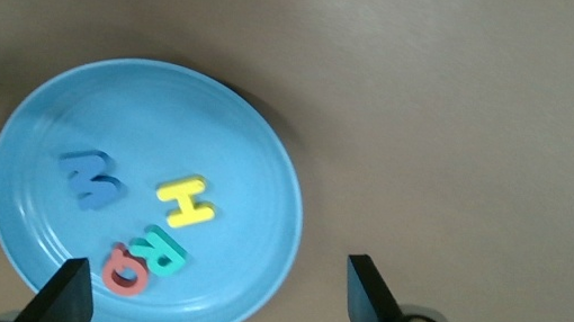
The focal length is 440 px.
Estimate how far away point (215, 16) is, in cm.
26.0
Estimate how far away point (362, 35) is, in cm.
25.9
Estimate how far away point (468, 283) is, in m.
0.299
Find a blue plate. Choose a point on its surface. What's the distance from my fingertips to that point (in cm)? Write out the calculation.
Where the fingertips would meet: pixel (220, 261), depth ~ 16.4 cm
Blue plate: pixel (125, 128), depth ~ 27.7 cm
Forward = object depth - fingertip depth = 27.7 - 16.4 = 11.3 cm
Right of the fingertips ~ -6.8 cm
Down from the fingertips ~ -4.3 cm
Straight-line distance = sqrt(forward**2 + right**2 + down**2) = sqrt(11.3**2 + (-6.8)**2 + (-4.3)**2) = 13.9 cm
